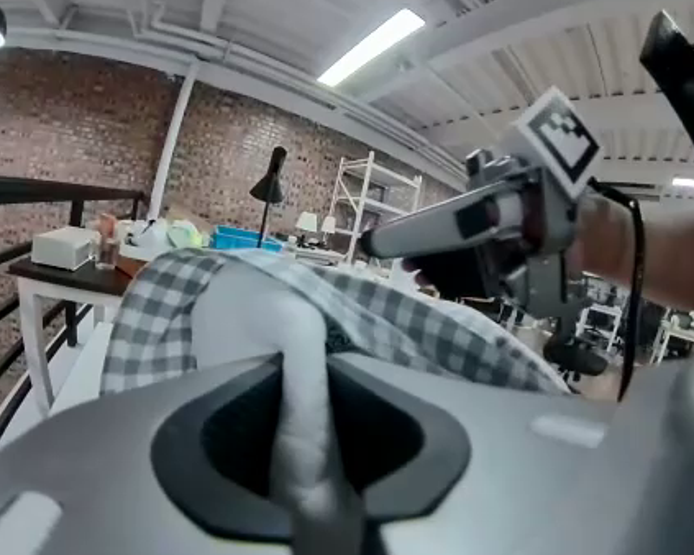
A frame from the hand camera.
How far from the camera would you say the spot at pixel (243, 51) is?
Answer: 1.65 m
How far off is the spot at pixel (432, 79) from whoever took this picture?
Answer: 2.31 m
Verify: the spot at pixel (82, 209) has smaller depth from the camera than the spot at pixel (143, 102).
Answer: yes
